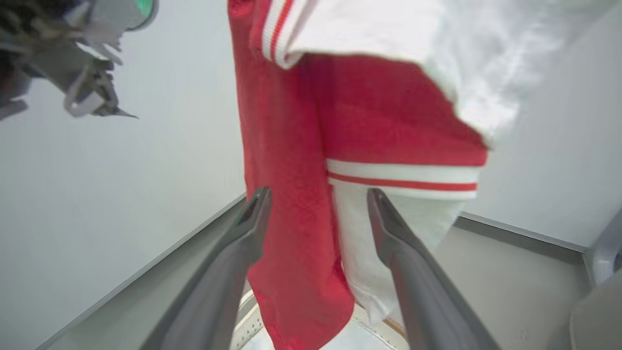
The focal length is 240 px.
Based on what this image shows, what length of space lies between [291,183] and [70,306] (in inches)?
25.88

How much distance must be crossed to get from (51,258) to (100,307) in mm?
233

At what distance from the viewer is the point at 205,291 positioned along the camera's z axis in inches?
2.45

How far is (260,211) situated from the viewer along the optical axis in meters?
0.09

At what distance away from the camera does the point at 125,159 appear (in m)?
0.50

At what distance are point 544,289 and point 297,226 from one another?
0.72 metres

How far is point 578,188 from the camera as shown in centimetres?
48.9

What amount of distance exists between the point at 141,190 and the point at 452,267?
30.65 inches

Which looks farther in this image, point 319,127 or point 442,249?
point 442,249

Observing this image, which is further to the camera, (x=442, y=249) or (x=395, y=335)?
(x=442, y=249)

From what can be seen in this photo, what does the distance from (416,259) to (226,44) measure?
0.70 meters

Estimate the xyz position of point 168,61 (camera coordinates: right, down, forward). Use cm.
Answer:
(-31.0, -24.7, 51.5)

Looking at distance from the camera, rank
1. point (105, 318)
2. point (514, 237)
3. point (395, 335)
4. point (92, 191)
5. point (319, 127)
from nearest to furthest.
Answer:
point (319, 127)
point (395, 335)
point (92, 191)
point (105, 318)
point (514, 237)

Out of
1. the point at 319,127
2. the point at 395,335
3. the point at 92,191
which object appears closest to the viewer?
the point at 319,127

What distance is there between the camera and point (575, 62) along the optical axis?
40.1 centimetres

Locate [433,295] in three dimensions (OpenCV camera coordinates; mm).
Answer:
(32, 32, 62)

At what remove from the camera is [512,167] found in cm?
54.3

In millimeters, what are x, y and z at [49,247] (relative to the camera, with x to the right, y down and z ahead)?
(-487, 137, 423)

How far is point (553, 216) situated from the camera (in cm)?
54.2

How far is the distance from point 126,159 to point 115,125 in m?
0.07

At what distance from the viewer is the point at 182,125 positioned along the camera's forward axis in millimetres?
579

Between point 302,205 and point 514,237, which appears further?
point 514,237

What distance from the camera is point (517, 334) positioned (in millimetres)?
465
